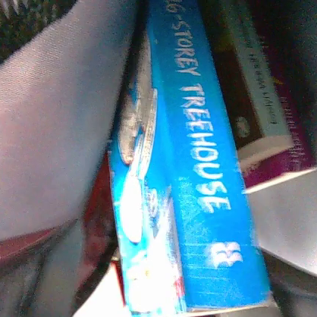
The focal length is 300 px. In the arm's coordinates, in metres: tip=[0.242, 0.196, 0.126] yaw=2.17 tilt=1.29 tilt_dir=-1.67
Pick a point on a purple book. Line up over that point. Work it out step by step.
Purple book: pixel (273, 168)
Where the gripper would land: (293, 207)
Error right in the image ≈ 0.004 m
Error up in the image ≈ 0.026 m
Image right, in the arm's axes = (cos(yaw), sin(yaw)) = (cos(2.17), sin(2.17)) = (-0.564, 0.826)
Image up, in the arm's axes = (-sin(yaw), cos(yaw)) = (-0.826, -0.564)
Move = error right · image right + error up · image up = 0.004 · (-0.564, 0.826) + 0.026 · (-0.826, -0.564) = (-0.024, -0.011) m
Goal = tip + move = (0.242, 0.196) + (-0.024, -0.011) = (0.218, 0.185) m
Distance to move = √((-0.024)² + (-0.011)²) = 0.026 m
Already lined up (within 0.02 m)? 0.026 ≥ 0.02, so no
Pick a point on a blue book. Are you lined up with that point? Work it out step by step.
Blue book: pixel (191, 190)
Where the gripper would land: (293, 207)
Error right in the image ≈ 0.054 m, ignoring height (the point only appears left of the landing spot because of the viewpoint)
Error up in the image ≈ 0.030 m
Image right, in the arm's axes = (cos(yaw), sin(yaw)) = (cos(2.17), sin(2.17)) = (-0.564, 0.826)
Image up, in the arm's axes = (-sin(yaw), cos(yaw)) = (-0.826, -0.564)
Move = error right · image right + error up · image up = 0.054 · (-0.564, 0.826) + 0.030 · (-0.826, -0.564) = (-0.055, 0.028) m
Goal = tip + move = (0.242, 0.196) + (-0.055, 0.028) = (0.187, 0.224) m
Distance to move = √((-0.055)² + 0.028²) = 0.062 m
Lined up (within 0.02 m)? 0.062 ≥ 0.02, so no
